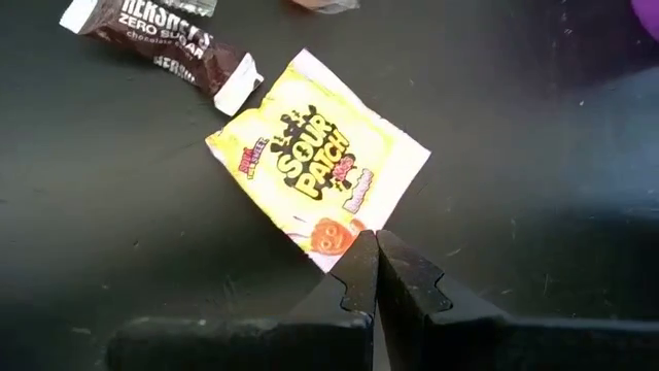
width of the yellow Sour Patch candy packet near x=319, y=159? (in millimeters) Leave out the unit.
79
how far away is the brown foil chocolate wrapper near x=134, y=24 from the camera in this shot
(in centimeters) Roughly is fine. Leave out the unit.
13
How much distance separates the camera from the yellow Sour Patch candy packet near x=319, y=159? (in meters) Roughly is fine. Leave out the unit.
0.15
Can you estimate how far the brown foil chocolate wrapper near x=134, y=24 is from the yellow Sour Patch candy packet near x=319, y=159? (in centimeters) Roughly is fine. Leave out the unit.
9
